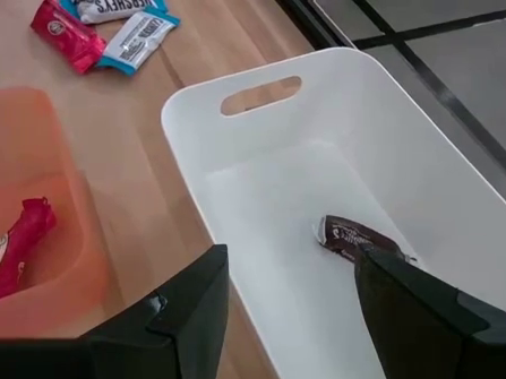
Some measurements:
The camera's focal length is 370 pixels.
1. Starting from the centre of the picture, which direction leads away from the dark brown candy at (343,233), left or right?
left
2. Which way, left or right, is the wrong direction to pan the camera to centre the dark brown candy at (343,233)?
left
